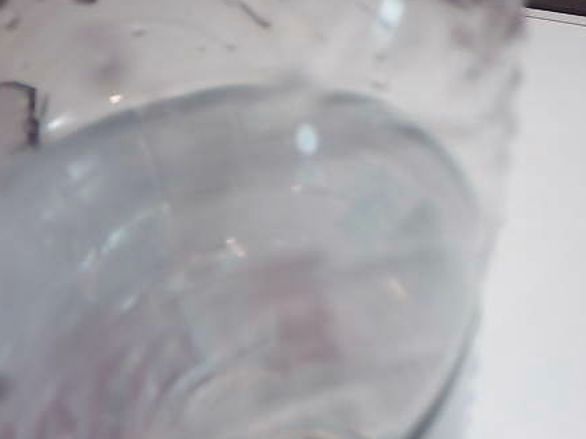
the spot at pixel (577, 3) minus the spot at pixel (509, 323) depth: 10.1 inches.
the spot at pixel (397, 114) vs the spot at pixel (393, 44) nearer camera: The spot at pixel (397, 114).
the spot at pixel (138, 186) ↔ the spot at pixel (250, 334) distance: 4.9 inches.
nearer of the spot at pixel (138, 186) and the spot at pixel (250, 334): The spot at pixel (250, 334).
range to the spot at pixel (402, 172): 11.6 inches.
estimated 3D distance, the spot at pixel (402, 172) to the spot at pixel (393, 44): 6.5 inches.
